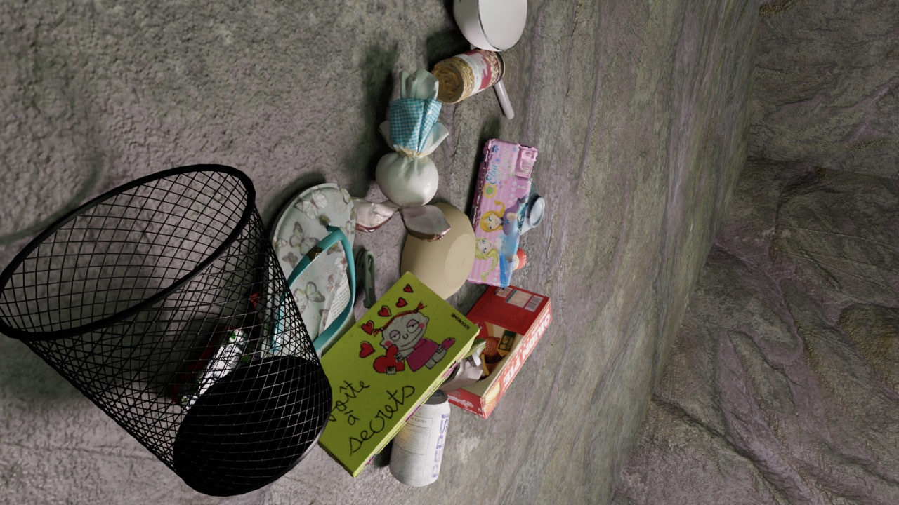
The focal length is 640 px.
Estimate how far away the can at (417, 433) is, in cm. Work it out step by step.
Edge pixels: (436, 391), (419, 487)
Actual size ≈ 14.9 cm
Size in the image = √((436 − 419)² + (487 − 391)²) = 97 px
Distance from the camera = focal length × actual size / size in the image = 640 × 14.9 / 97 = 98.3 cm
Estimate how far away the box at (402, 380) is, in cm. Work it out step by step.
Edge pixels: (446, 301), (318, 442)
Actual size ≈ 22.8 cm
Size in the image = √((446 − 318)² + (442 − 301)²) = 190 px
Distance from the camera = focal length × actual size / size in the image = 640 × 22.8 / 190 = 76.8 cm
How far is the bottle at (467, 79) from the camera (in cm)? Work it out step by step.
Edge pixels: (438, 85), (503, 62)
Actual size ≈ 9.3 cm
Size in the image = √((503 − 438)² + (85 − 62)²) = 69 px
Distance from the camera = focal length × actual size / size in the image = 640 × 9.3 / 69 = 86.3 cm
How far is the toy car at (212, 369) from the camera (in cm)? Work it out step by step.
Edge pixels: (242, 329), (177, 403)
Actual size ≈ 9.7 cm
Size in the image = √((242 − 177)² + (403 − 329)²) = 98 px
Distance from the camera = focal length × actual size / size in the image = 640 × 9.7 / 98 = 63.3 cm
